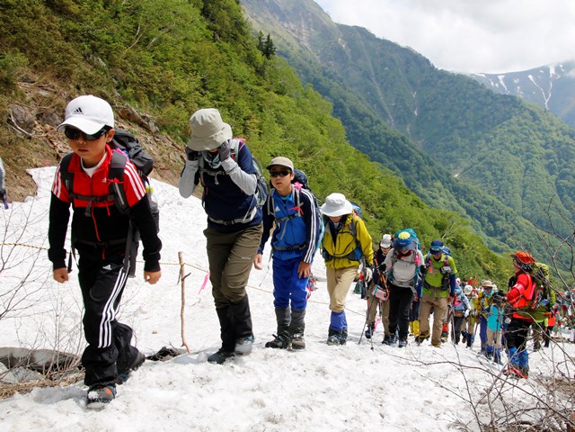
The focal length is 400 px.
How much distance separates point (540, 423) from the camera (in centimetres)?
275

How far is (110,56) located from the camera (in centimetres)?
1864

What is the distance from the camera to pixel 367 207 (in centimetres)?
5675

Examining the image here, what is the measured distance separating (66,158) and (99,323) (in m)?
1.23

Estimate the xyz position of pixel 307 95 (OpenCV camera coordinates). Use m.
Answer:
(2.99, -17.73, 58.84)

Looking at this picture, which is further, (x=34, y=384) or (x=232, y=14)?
(x=232, y=14)

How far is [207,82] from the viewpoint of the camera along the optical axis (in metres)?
28.3

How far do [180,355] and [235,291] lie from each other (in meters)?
1.32

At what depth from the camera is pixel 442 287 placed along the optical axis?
776 cm

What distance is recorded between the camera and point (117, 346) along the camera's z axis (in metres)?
3.21

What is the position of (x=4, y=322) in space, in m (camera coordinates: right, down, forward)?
(-4.38, 1.65, 6.17)

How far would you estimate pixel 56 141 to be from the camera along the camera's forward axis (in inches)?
495

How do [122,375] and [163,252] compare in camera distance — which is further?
[163,252]

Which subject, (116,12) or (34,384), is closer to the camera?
(34,384)

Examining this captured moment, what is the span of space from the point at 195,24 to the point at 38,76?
65.4 feet

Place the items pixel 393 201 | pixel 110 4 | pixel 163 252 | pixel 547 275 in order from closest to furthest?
pixel 547 275
pixel 163 252
pixel 110 4
pixel 393 201

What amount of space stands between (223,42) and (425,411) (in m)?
40.2

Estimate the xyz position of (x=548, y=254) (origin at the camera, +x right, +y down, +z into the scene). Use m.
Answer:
(2.14, 0.31, 3.27)

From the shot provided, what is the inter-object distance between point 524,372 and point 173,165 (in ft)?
50.8

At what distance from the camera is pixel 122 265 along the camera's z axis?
3.05 metres

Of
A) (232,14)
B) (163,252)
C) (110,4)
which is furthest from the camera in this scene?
(232,14)

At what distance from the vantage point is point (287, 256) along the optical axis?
4766 mm

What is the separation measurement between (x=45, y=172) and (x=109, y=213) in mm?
9910
